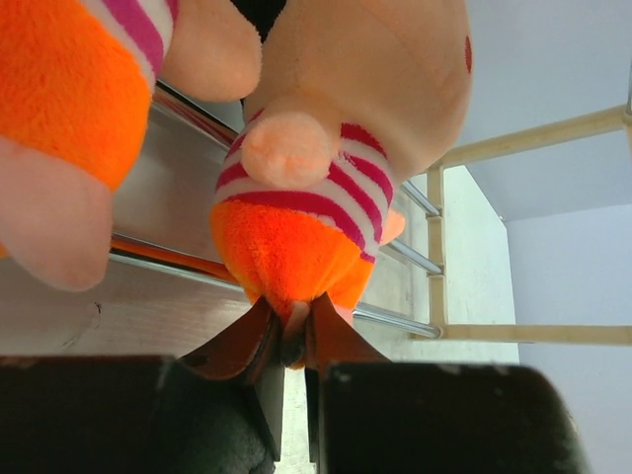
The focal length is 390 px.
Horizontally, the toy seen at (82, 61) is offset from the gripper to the left.
